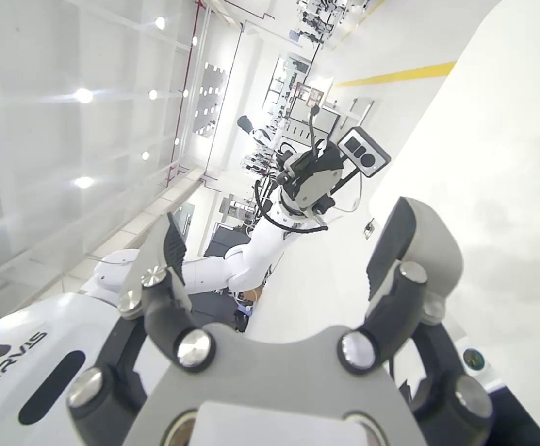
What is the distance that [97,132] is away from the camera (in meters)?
4.68

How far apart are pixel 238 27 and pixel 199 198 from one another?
5.69 metres

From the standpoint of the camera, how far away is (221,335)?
0.07m

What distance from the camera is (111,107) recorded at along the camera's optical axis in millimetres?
4735

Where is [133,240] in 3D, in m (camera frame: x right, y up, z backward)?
(-3.625, -0.417, -6.049)

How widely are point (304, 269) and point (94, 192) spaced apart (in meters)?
5.29

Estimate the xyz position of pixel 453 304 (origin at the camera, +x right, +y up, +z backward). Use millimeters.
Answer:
(310, -135, -371)

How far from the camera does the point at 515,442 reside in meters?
0.51

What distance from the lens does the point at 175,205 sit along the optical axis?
7.04 metres

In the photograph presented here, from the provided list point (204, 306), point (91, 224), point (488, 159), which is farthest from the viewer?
point (91, 224)

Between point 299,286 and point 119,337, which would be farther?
point 299,286

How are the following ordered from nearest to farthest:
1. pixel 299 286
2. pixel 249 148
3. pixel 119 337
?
1. pixel 119 337
2. pixel 299 286
3. pixel 249 148

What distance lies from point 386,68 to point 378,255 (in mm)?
3175

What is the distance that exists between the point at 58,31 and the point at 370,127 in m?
5.27

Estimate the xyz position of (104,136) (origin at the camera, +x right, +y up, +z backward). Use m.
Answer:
(-3.739, 1.983, -4.858)

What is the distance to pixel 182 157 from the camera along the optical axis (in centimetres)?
785.3

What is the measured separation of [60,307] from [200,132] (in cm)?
829.5

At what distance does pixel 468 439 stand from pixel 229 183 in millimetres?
8031

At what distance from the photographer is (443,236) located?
0.251 ft

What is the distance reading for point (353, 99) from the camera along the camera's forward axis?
9.588 ft

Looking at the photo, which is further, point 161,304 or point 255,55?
point 255,55

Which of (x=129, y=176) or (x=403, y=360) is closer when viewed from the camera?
(x=403, y=360)

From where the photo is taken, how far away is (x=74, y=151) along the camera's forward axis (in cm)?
441.0
